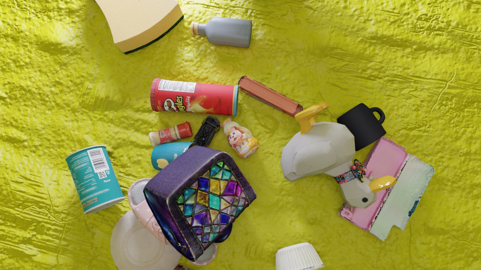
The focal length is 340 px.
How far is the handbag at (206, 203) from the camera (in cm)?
78.1
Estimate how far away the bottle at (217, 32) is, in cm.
92.4
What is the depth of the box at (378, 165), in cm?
85.5
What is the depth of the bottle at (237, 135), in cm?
87.5
